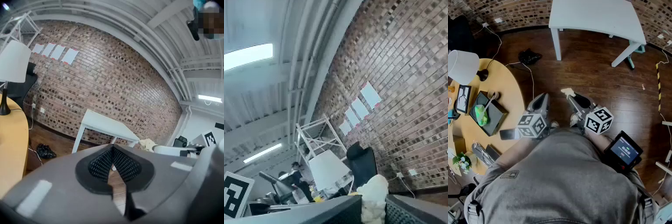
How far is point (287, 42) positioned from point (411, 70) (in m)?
2.00

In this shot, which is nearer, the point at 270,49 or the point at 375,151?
the point at 270,49

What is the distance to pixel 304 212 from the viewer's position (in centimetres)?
7.0

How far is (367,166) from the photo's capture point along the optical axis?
130.9 cm

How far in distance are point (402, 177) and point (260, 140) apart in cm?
414.6

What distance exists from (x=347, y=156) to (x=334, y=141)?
3.653 feet

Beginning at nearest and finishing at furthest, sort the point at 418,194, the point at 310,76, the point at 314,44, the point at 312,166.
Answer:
1. the point at 312,166
2. the point at 418,194
3. the point at 314,44
4. the point at 310,76

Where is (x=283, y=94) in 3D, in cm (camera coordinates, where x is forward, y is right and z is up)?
(320.9, -128.3, 44.7)

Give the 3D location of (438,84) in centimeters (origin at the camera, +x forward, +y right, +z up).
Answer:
(85.2, 84.3, 27.8)

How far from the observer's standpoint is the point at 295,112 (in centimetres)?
330.7

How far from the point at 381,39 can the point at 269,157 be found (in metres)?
5.01

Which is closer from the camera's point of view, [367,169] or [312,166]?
[312,166]

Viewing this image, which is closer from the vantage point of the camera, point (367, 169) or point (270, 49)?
point (367, 169)

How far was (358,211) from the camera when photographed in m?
0.09

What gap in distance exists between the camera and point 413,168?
1.24 m

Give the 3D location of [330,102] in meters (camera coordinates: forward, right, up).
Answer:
(2.480, -0.114, 0.192)

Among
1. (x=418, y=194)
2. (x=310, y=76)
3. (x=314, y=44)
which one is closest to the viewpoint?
(x=418, y=194)

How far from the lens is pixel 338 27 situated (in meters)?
1.74

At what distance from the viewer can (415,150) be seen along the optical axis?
1.17m

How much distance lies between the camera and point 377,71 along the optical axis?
1.38 metres

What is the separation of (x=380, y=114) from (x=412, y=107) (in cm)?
45.0

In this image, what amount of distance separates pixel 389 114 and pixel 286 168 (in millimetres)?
4698

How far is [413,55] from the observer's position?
0.99 metres
